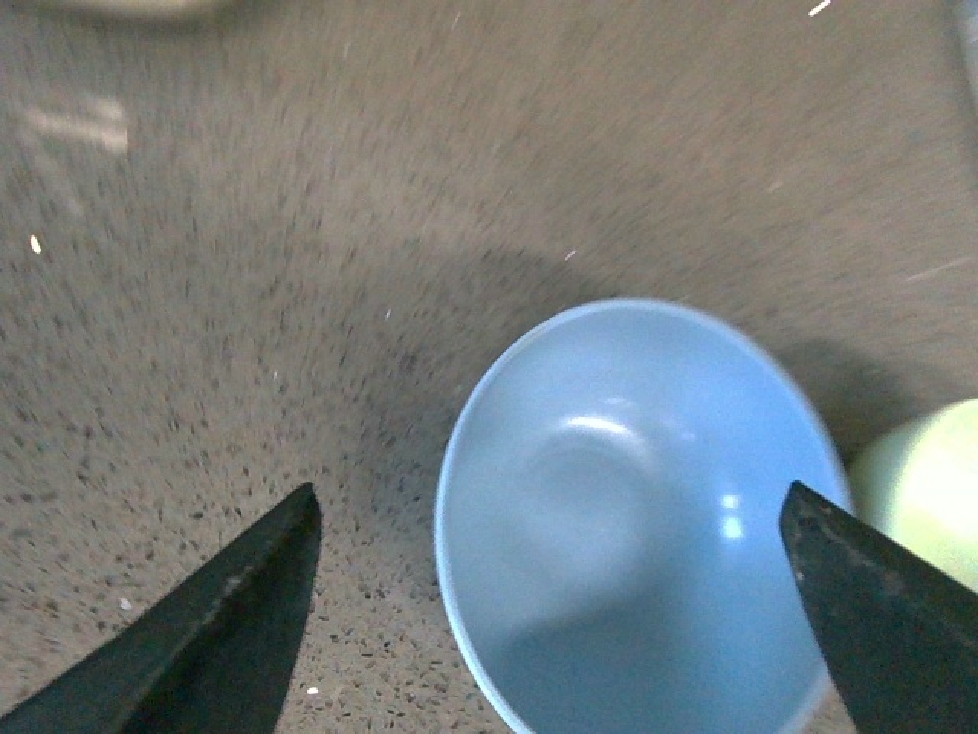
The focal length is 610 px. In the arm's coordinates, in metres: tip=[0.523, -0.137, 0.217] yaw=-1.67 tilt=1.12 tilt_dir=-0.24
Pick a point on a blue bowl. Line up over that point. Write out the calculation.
Blue bowl: at (634, 522)
Going straight down, the gripper lands at: (385, 644)
Error right in the picture ≈ 0.094 m
Error up in the picture ≈ 0.051 m
Picture right, in the arm's axes = (cos(yaw), sin(yaw)) = (cos(-1.67), sin(-1.67)) = (-0.099, -0.995)
Picture up, in the arm's axes = (-sin(yaw), cos(yaw)) = (0.995, -0.099)
Move = error right × picture right + error up × picture up = 0.094 × (-0.099, -0.995) + 0.051 × (0.995, -0.099) = (0.041, -0.099) m
Goal = tip + move = (0.523, -0.137) + (0.041, -0.099) = (0.564, -0.236) m
Distance to move = √(0.041² + (-0.099)²) = 0.107 m
Lined up to begin with (within 0.02 m)? 0.107 ≥ 0.02, so no
